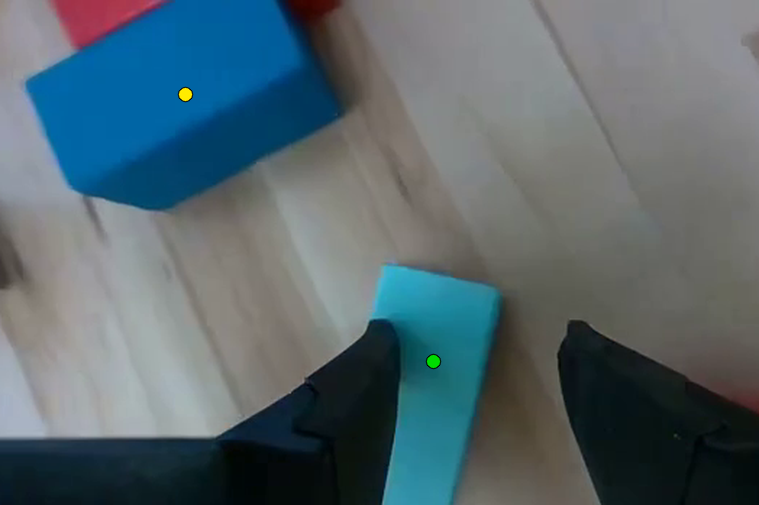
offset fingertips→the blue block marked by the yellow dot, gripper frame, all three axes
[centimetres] 6.4 centimetres left, then 5.6 centimetres up, then 1.0 centimetres forward.
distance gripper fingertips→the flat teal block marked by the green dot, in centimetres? 1.1 centimetres.
